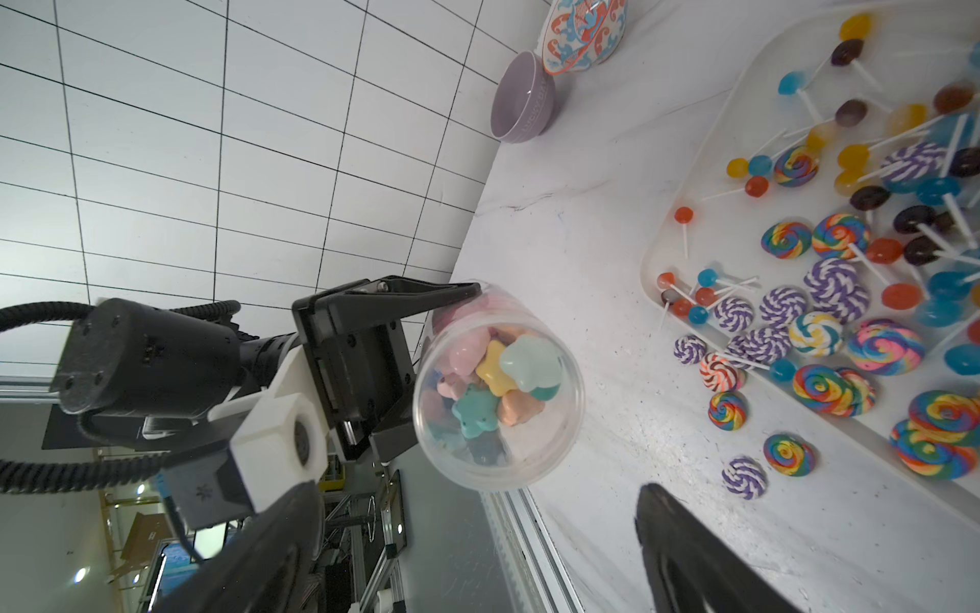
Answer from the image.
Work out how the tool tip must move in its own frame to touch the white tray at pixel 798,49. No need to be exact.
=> Shift 24 centimeters right, 13 centimeters up and 25 centimeters forward.
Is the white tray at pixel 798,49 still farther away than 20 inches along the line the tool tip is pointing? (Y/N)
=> N
